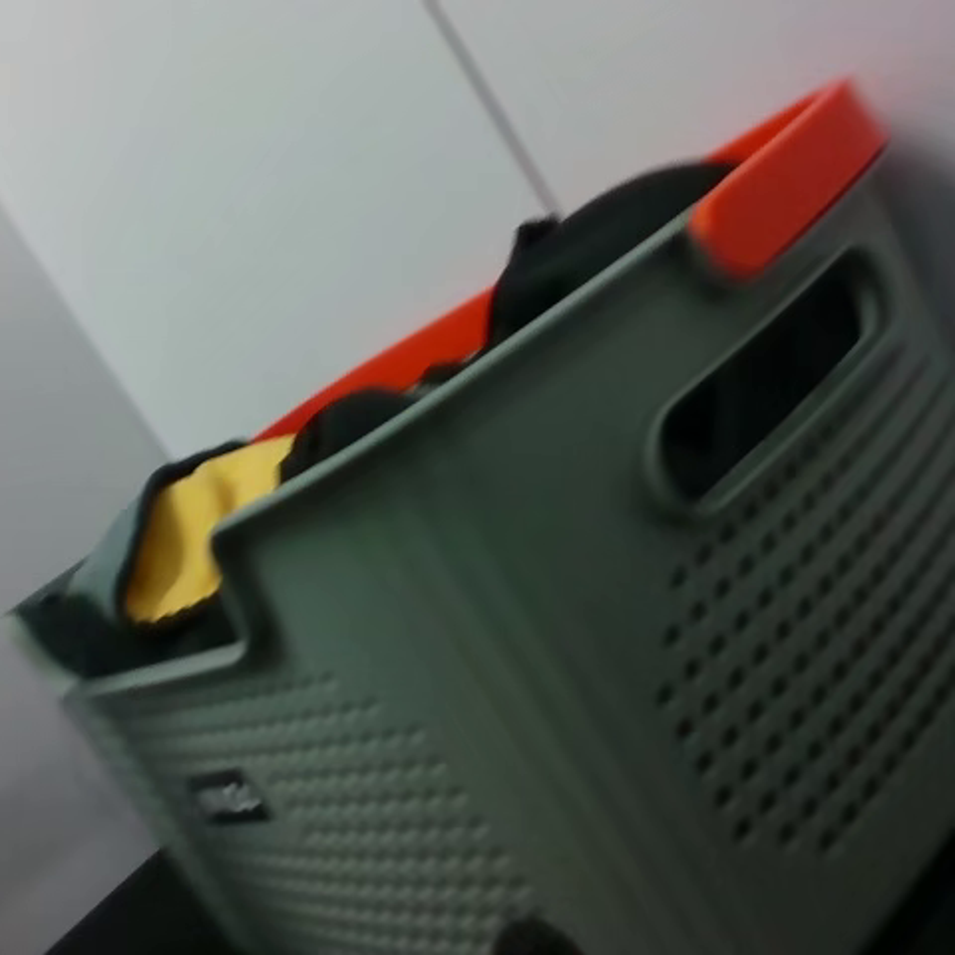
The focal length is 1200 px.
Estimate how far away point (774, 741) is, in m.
0.323
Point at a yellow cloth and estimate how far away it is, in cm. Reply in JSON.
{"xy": [174, 572], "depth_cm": 44.7}
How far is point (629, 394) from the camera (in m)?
0.301
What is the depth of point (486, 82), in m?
0.502
